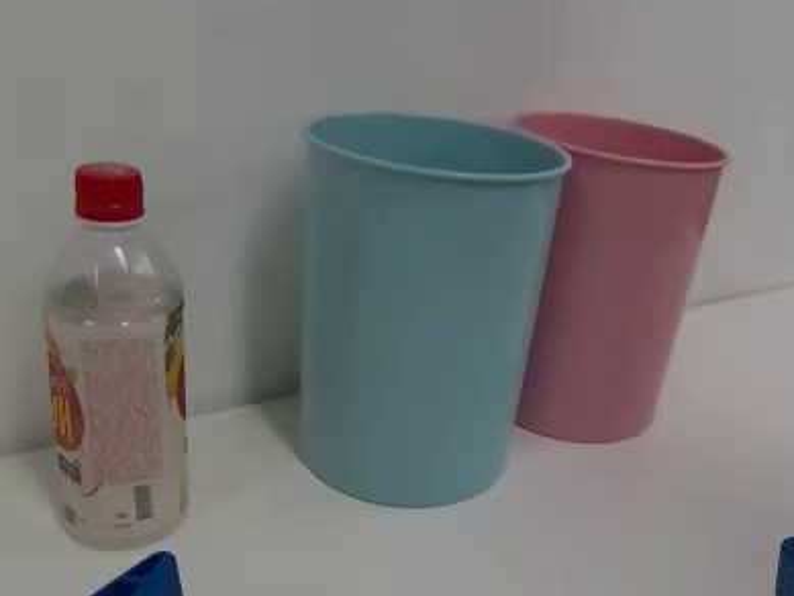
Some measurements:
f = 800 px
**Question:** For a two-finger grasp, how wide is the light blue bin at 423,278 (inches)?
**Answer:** 5.5 in, roughly.

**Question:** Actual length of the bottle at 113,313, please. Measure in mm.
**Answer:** close to 209 mm

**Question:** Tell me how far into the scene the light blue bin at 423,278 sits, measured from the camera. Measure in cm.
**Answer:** Looks like 44.1 cm.

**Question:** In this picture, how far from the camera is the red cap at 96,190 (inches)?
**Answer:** Close to 14.9 in.

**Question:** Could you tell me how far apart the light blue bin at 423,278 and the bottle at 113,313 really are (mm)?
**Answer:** The distance is about 158 mm.

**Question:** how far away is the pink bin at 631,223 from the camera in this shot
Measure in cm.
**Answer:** Somewhere near 53.2 cm.

